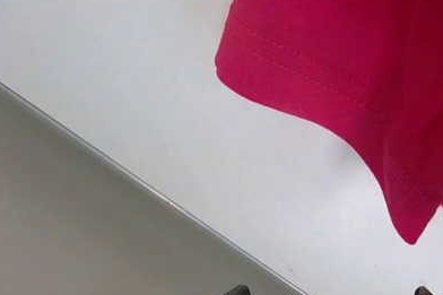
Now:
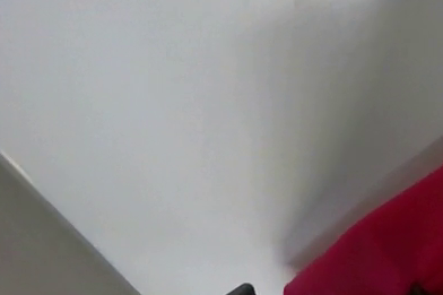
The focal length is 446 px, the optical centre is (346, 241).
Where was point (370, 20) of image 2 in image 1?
out of view
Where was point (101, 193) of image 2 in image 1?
[136, 141]
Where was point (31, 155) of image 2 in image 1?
[90, 130]
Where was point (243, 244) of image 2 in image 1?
[226, 143]
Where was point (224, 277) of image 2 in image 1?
[231, 179]
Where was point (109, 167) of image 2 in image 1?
[130, 117]
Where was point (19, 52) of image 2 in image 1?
[52, 53]
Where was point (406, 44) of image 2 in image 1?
out of view
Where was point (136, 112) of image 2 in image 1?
[121, 65]
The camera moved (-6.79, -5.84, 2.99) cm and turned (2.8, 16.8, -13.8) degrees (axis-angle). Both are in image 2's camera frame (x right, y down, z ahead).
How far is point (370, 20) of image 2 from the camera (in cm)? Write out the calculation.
Match in image 1: out of view, so can't triangulate
Estimated depth ~ 9.7 cm
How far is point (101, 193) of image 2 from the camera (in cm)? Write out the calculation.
Match in image 1: (136, 141)
Lens distortion: small
Without the rotation = (136, 141) rotated by (-2.8, -16.8, 13.8) degrees = (-13, 72)
Shift in y = 72 - 193 = -121 px
Pixels from centre = 72 - 241 = -169 px
Depth = (focal length * move down - pixels from centre * move ahead) / shift = (446 * (-5.84) - (-169) * 2.99) / (-121) = (-2604.64 - (-505.31)) / (-121) = -2099.33 / (-121) = 17.3 cm
